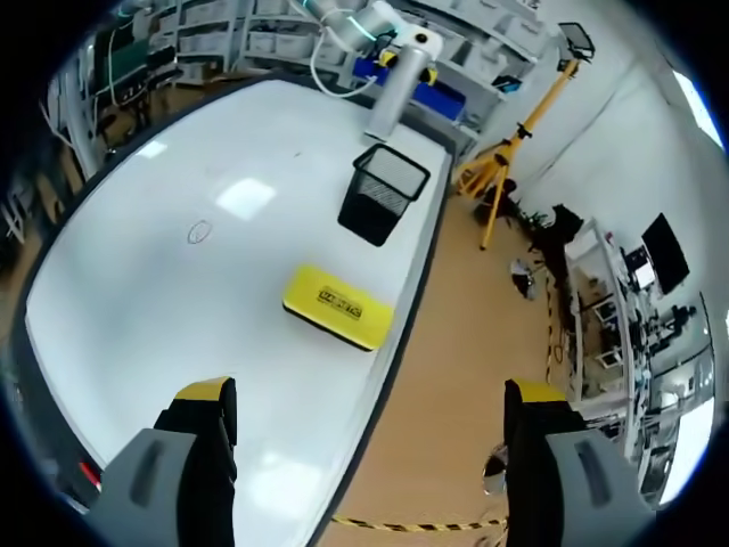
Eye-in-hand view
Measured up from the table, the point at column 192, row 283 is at 0.0 centimeters.
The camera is 24.4 centimeters above the table.
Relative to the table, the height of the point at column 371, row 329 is 2.7 centimeters.
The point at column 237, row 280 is 0.0 centimeters above the table.
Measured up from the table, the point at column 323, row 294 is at 2.7 centimeters.
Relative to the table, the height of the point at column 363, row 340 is 2.6 centimeters.
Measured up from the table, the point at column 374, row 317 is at 2.8 centimeters.
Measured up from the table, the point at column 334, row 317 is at 2.6 centimeters.
